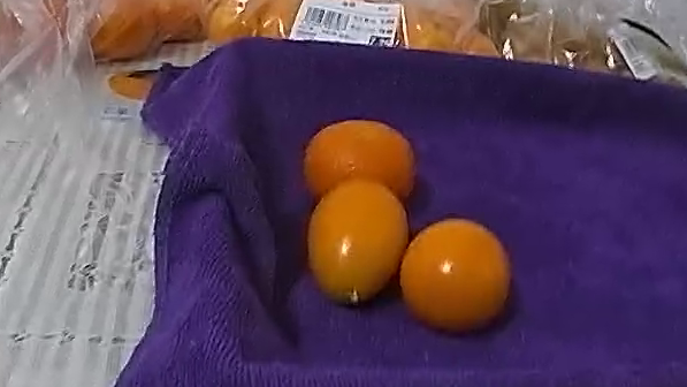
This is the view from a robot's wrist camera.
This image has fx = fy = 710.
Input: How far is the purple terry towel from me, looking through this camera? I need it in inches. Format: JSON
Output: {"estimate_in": 9.1}
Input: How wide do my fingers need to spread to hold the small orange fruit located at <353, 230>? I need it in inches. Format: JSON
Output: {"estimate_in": 1.2}
